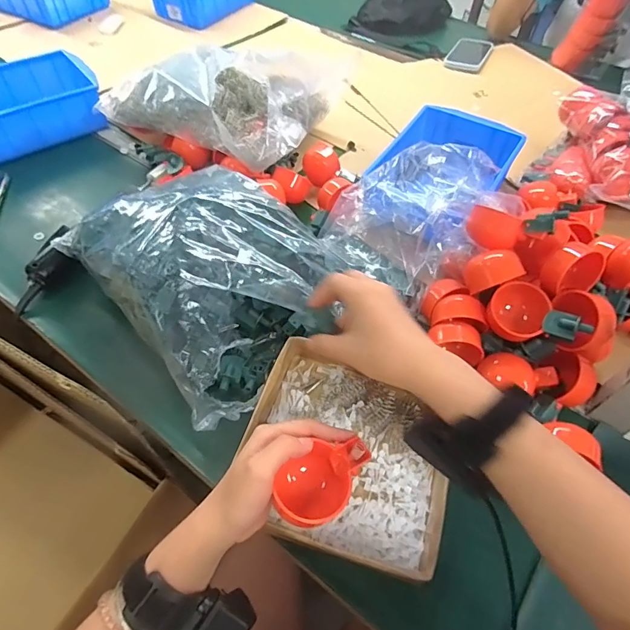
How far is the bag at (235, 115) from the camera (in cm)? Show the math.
Edges: (98, 109), (344, 82)
Actual size across the view ≈ 39.5 cm
Size in pixels = √((344 − 98)² + (109 − 82)²) = 247 px
Focal length ≈ 420 px
Distance from the camera = focal length × actual size / size in pixels = 420 × 39.5 / 247 = 67.2 cm
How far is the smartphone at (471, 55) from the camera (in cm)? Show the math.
Edges: (445, 56), (489, 55)
Actual size across the view ≈ 10.5 cm
Size in pixels = √((489 − 445)² + (56 − 55)²) = 44 px
Distance from the camera = focal length × actual size / size in pixels = 420 × 10.5 / 44 = 100.2 cm
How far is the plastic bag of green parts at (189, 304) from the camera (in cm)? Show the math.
Edges: (97, 209), (252, 408)
Actual size across the view ≈ 30.9 cm
Size in pixels = √((252 − 97)² + (408 − 209)²) = 252 px
Distance from the camera = focal length × actual size / size in pixels = 420 × 30.9 / 252 = 51.5 cm
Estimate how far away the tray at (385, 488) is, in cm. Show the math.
Edges: (248, 422), (446, 505)
Actual size across the view ≈ 21.1 cm
Size in pixels = √((446 − 248)² + (505 − 422)²) = 215 px
Distance from the camera = focal length × actual size / size in pixels = 420 × 21.1 / 215 = 41.2 cm
